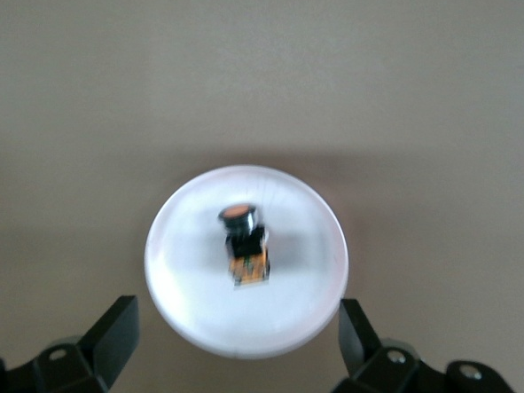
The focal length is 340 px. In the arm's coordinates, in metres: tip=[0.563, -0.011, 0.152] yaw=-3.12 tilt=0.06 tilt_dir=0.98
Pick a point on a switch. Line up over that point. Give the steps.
Switch: pixel (245, 247)
Where the gripper would land: (256, 223)
Gap right in the picture ~ -0.009 m
Gap up in the picture ~ -0.019 m
Picture right, in the arm's axes = (cos(yaw), sin(yaw)) = (cos(-3.12), sin(-3.12)) = (-1.000, -0.022)
Picture up, in the arm's axes = (-sin(yaw), cos(yaw)) = (0.022, -1.000)
Move = gap right * picture right + gap up * picture up = -0.009 * (-1.000, -0.022) + (-0.019) * (0.022, -1.000) = (0.009, 0.019) m
Goal = tip + move = (0.563, -0.011) + (0.009, 0.019) = (0.572, 0.008) m
Distance to move = sqrt(0.009**2 + 0.019**2) = 0.021 m
Lined up already (within 0.02 m)? 0.021 >= 0.02, so no
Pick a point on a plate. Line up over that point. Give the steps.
Plate: pixel (183, 303)
Where the gripper would land: (256, 223)
Gap right in the picture ~ -0.073 m
Gap up in the picture ~ -0.087 m
Picture right, in the arm's axes = (cos(yaw), sin(yaw)) = (cos(-3.12), sin(-3.12)) = (-1.000, -0.022)
Picture up, in the arm's axes = (-sin(yaw), cos(yaw)) = (0.022, -1.000)
Move = gap right * picture right + gap up * picture up = -0.073 * (-1.000, -0.022) + (-0.087) * (0.022, -1.000) = (0.071, 0.089) m
Goal = tip + move = (0.563, -0.011) + (0.071, 0.089) = (0.634, 0.078) m
Distance to move = sqrt(0.071**2 + 0.089**2) = 0.114 m
Lined up already (within 0.02 m)? 0.114 >= 0.02, so no
